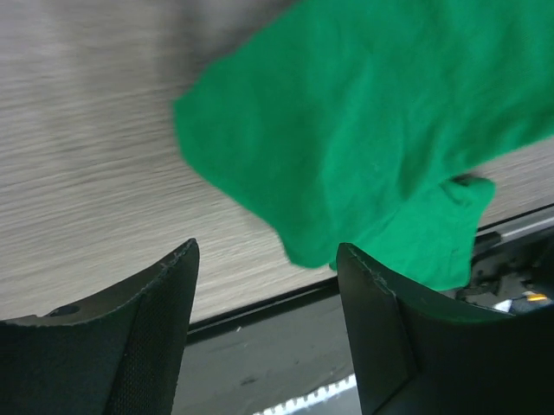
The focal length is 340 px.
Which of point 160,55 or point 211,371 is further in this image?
point 211,371

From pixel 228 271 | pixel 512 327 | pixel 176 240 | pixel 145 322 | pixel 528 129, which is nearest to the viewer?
pixel 512 327

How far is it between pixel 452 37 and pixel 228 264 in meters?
0.21

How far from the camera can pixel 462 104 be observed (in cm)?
24.2

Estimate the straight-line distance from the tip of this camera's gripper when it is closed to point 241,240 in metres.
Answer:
0.09

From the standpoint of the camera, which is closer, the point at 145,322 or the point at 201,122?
the point at 145,322

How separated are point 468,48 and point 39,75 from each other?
0.25 metres

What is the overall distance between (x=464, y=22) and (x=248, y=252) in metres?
0.20

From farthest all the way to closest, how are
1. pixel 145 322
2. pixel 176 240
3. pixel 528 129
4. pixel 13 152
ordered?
pixel 528 129 > pixel 176 240 > pixel 13 152 > pixel 145 322

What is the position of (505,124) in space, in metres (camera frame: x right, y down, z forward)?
(0.176, -0.065, 0.260)

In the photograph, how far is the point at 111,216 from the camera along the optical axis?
199 mm

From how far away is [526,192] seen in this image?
0.31 m

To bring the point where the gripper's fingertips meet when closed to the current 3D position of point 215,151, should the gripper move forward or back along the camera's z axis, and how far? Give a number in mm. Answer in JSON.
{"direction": "forward", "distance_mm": 42}

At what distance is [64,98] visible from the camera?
16.7cm

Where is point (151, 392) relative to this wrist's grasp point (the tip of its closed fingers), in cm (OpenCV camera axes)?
(-3.1, 3.1, -5.8)

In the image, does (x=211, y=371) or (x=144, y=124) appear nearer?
(x=144, y=124)

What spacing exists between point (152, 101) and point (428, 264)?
0.848 ft

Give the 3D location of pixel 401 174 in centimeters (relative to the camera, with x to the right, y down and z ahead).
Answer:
(9.0, -2.6, 24.9)

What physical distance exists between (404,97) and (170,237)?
0.18m

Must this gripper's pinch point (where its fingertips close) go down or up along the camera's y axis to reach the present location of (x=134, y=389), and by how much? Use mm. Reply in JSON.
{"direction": "down", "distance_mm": 25}

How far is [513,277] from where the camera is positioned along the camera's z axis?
1.135 feet

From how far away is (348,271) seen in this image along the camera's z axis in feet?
0.43

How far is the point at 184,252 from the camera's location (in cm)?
13.2

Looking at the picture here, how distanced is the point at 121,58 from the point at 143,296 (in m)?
0.13

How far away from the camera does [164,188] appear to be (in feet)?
0.66

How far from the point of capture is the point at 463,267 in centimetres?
31.8

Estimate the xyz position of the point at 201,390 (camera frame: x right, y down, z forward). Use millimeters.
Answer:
(-63, 149, 277)
